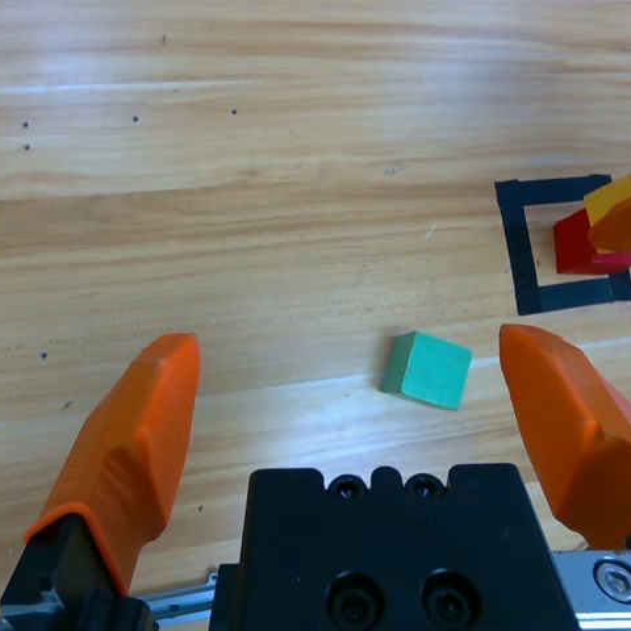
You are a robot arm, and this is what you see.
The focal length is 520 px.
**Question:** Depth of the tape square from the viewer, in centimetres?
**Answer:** It's about 38.7 centimetres away.

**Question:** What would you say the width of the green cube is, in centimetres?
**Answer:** Best guess: 4.2 centimetres.

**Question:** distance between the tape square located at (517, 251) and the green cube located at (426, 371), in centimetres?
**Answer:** Looks like 13.5 centimetres.

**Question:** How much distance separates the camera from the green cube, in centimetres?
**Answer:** That's 32.0 centimetres.

